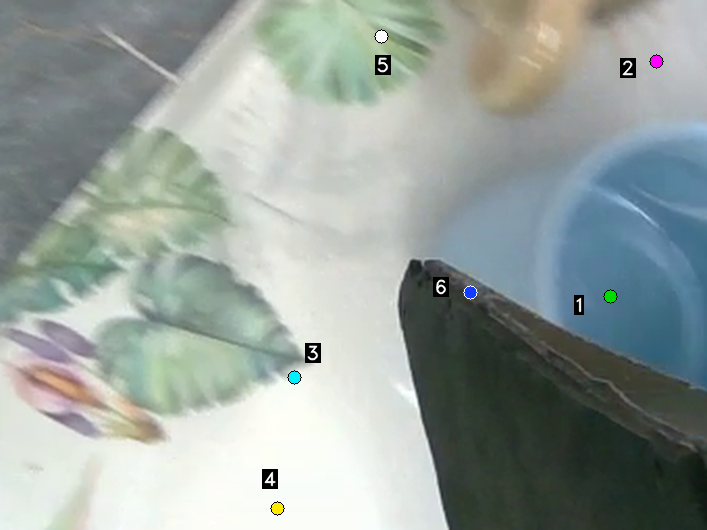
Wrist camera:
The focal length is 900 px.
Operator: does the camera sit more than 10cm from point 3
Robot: yep
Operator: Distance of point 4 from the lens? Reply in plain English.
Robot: Point 4 sits about 31.0cm away.
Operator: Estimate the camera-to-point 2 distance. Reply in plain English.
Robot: 36.3cm or so.
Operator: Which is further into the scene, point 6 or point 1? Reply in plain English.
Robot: Point 1 is the farther one.
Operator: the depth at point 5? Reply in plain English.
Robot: The depth is 34.0cm.
